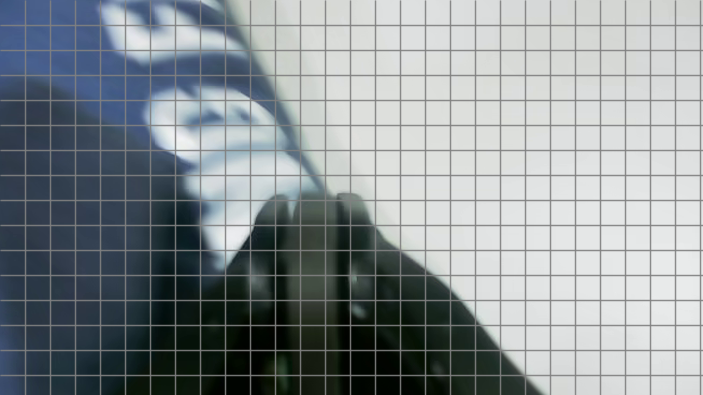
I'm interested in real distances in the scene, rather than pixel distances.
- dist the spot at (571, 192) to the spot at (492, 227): 2.2 centimetres
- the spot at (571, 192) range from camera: 15.3 centimetres
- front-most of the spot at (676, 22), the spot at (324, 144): The spot at (676, 22)
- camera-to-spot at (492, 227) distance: 15.9 centimetres
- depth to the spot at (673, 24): 15.4 centimetres
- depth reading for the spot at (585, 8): 16.6 centimetres
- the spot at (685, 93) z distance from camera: 14.8 centimetres
